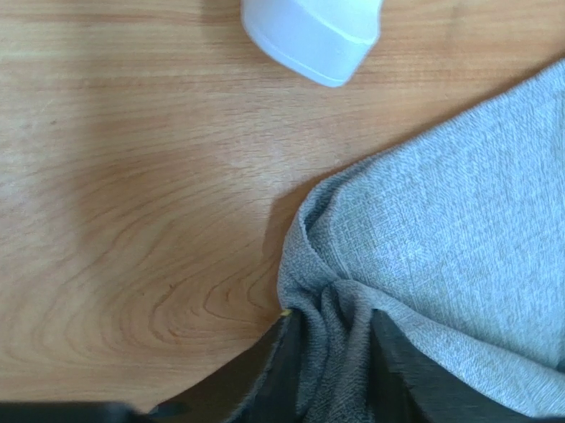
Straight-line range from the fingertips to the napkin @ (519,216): 0.088 m.
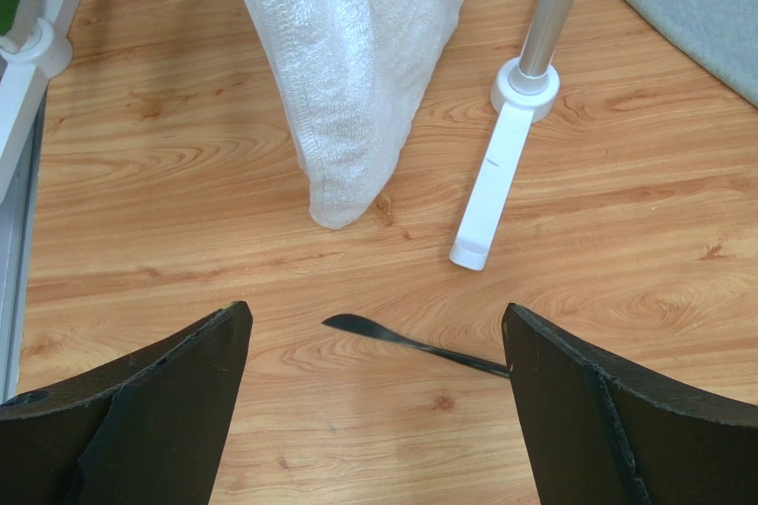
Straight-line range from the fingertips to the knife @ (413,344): 0.229 m.
